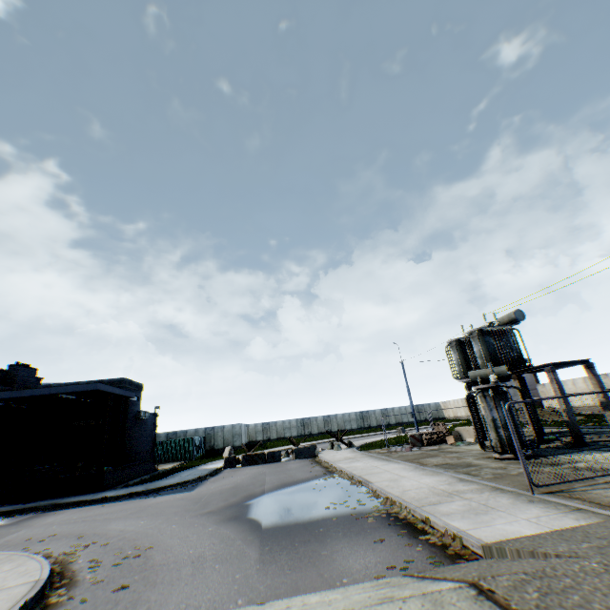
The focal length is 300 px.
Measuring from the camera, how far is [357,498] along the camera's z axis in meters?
10.1

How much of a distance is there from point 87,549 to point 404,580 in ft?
28.4

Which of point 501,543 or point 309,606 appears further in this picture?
point 501,543

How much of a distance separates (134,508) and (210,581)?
9.64 m

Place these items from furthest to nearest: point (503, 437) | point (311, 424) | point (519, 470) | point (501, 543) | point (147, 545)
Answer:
point (311, 424)
point (503, 437)
point (519, 470)
point (147, 545)
point (501, 543)

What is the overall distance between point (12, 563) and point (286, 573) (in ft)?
22.2

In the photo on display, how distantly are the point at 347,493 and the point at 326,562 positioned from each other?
5.64m

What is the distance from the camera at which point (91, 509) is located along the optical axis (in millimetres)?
13641

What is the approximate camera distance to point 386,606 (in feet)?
9.73

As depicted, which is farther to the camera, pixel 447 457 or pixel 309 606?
pixel 447 457

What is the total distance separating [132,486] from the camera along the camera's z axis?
59.1 ft

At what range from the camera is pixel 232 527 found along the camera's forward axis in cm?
852

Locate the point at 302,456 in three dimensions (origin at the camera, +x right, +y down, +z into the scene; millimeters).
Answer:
(-187, 11849, 23922)

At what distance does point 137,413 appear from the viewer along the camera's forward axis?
82.0 ft

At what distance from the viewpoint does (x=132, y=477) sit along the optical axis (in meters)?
21.4

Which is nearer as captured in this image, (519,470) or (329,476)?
(519,470)

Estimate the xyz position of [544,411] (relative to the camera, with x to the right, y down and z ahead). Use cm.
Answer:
(2364, 1048, 3008)

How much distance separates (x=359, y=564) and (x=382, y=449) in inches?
699

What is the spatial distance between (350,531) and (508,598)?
5.04 m

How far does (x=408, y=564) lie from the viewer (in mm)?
5246

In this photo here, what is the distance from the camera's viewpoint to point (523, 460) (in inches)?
308

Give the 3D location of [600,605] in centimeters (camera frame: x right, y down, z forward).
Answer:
(254, 258, 262)

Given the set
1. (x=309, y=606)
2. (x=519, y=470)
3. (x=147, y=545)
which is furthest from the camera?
(x=519, y=470)
